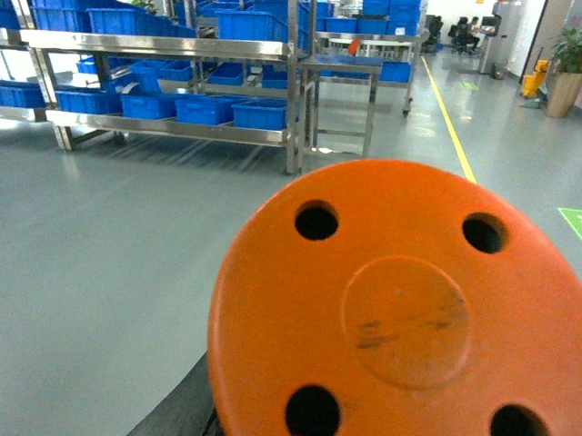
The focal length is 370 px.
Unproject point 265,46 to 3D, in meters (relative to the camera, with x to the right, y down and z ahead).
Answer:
(-0.193, -1.089, 2.201)

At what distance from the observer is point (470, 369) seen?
0.064 metres

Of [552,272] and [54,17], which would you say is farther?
[54,17]

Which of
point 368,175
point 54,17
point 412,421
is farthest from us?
point 54,17

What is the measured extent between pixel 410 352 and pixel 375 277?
0.015 m

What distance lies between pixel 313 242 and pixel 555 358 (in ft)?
0.159

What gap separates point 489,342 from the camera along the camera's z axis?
0.066 meters

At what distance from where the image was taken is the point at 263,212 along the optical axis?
8.6cm

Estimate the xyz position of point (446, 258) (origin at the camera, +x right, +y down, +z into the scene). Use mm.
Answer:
(30, 6, 74)

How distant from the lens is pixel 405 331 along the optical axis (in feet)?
0.219

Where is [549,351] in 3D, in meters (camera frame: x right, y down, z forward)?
(0.045, 0.022, 0.065)

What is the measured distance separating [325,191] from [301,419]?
0.047 meters

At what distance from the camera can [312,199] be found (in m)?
0.082

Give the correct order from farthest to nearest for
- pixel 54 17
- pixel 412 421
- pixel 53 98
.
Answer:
pixel 53 98 > pixel 54 17 > pixel 412 421

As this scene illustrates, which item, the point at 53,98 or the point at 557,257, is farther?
the point at 53,98

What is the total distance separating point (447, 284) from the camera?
0.231 feet

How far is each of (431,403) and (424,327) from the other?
0.013 meters

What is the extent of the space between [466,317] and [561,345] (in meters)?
0.017

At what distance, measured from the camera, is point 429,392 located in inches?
2.45

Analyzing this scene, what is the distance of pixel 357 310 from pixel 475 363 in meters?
0.022

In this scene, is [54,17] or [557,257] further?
[54,17]

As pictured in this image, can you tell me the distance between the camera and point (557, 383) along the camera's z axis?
0.205ft

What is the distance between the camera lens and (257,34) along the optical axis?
2.188 metres
